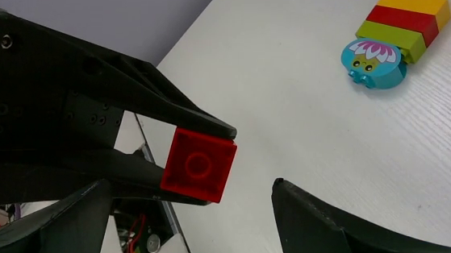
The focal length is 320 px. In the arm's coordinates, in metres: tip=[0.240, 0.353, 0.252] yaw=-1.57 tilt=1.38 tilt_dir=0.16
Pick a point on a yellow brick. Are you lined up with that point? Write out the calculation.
Yellow brick: pixel (430, 5)
Spot straight below the gripper: (355, 246)
Error right in the picture: about 0.129 m
Error up in the picture: about 0.215 m
Picture right, in the arm's axes = (cos(yaw), sin(yaw)) = (cos(-1.57), sin(-1.57)) = (0.001, -1.000)
Picture up, in the arm's axes = (-sin(yaw), cos(yaw)) = (1.000, 0.001)
Move = error right * picture right + error up * picture up = 0.129 * (0.001, -1.000) + 0.215 * (1.000, 0.001) = (0.215, -0.129) m
Goal = tip + move = (0.240, 0.353) + (0.215, -0.129) = (0.455, 0.224) m
Length of the move = sqrt(0.215^2 + (-0.129)^2) = 0.251 m
Lined up (within 0.02 m)? 0.251 >= 0.02, so no
